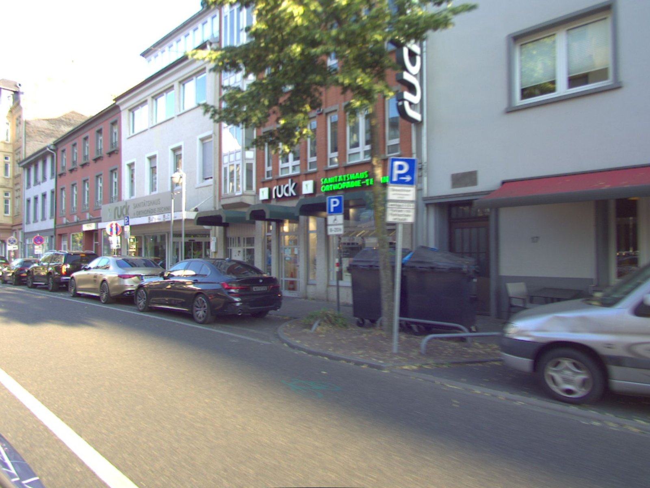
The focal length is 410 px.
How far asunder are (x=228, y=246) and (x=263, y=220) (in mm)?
3508

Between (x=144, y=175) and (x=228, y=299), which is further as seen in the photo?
(x=144, y=175)

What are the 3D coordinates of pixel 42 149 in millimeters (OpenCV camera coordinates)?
(-26503, -8651, 37646)

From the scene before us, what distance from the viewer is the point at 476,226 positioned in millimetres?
9810

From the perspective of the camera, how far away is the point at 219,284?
838 centimetres

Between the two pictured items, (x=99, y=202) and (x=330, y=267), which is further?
(x=99, y=202)

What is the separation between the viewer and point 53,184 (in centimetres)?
3100

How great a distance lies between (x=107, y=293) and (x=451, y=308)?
10187 millimetres

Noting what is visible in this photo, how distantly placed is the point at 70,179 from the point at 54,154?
4.08m

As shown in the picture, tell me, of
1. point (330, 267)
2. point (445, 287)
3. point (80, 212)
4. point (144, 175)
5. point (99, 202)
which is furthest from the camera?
point (80, 212)

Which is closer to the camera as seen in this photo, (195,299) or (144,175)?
(195,299)

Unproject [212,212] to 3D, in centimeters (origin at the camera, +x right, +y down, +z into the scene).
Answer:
(-396, -108, 1416)

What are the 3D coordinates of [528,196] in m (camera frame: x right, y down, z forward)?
(3.47, -0.78, 6.97)

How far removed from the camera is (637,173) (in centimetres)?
689

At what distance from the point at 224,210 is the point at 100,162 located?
15.5m

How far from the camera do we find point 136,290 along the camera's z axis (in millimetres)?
10803

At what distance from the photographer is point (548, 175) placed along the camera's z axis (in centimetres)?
839

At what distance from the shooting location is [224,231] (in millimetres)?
16015

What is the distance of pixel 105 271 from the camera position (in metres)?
12.6

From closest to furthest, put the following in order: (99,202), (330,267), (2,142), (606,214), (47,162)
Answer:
(606,214) < (330,267) < (99,202) < (47,162) < (2,142)

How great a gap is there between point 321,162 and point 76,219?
869 inches

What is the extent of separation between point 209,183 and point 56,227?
20259 millimetres

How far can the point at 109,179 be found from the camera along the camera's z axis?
78.2ft
